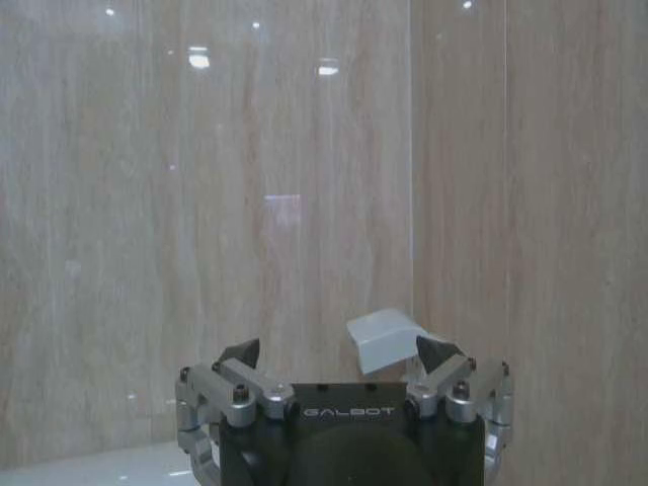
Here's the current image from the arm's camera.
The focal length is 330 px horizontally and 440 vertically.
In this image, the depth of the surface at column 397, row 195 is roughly 25 in.
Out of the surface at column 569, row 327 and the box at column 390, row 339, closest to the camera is the surface at column 569, row 327.
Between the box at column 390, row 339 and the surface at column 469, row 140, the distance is 10 in.
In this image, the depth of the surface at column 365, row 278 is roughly 24 in.
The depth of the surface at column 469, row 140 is 19 in.
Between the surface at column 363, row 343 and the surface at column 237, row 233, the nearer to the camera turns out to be the surface at column 363, row 343.
